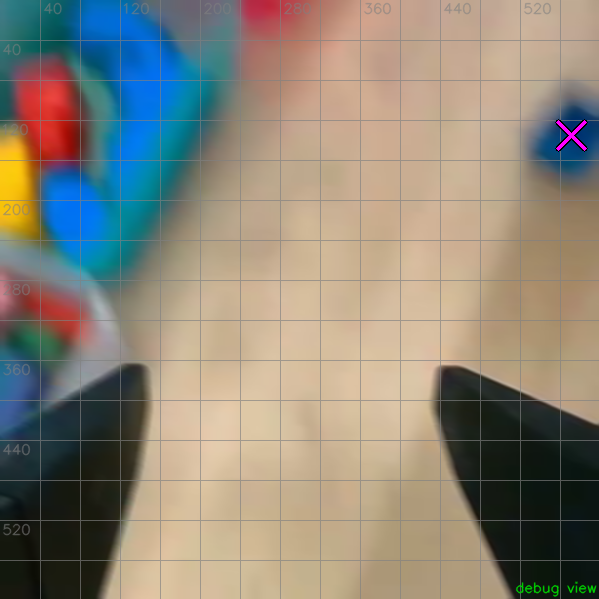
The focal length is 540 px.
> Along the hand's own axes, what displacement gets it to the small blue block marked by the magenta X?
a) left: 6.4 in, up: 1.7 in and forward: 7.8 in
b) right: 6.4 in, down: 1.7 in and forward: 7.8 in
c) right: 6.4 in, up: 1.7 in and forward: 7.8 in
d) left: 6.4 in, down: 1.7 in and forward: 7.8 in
c
